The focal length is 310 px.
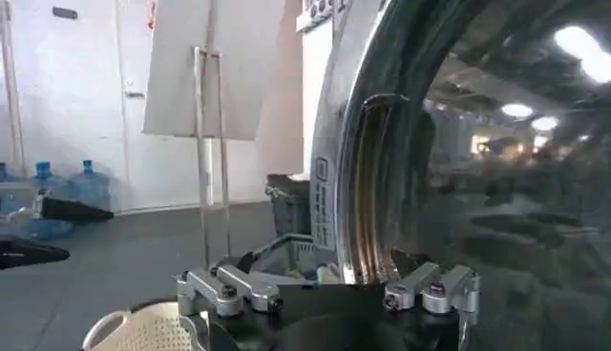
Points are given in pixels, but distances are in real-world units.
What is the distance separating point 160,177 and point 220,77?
7.484 ft

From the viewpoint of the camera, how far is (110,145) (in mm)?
3129

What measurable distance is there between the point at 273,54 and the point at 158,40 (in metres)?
0.651

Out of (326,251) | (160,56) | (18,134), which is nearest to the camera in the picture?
(326,251)

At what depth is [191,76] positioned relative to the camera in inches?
55.38

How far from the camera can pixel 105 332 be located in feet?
2.226

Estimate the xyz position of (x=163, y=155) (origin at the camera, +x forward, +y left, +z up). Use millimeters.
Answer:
(3418, 1581, 270)

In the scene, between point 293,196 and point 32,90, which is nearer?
point 293,196

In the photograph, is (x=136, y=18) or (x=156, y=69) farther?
(x=136, y=18)

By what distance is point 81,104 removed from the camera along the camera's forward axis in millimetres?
2975

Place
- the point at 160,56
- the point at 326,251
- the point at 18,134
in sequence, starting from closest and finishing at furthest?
the point at 326,251, the point at 160,56, the point at 18,134

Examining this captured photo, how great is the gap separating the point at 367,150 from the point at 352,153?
1.5 centimetres

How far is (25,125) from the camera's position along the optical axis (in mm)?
2765

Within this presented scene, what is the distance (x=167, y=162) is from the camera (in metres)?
3.441

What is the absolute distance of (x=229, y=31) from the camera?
147.7 cm

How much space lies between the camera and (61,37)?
2839 millimetres

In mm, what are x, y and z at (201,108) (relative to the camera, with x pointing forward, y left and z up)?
(1437, 487, 333)

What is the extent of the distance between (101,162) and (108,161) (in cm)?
5.9

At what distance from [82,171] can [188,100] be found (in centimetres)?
230.9

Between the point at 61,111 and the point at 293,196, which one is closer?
the point at 293,196

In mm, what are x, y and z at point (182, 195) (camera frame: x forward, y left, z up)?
(3548, 1421, -166)

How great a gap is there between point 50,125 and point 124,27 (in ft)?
3.910

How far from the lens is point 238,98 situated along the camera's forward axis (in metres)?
1.656
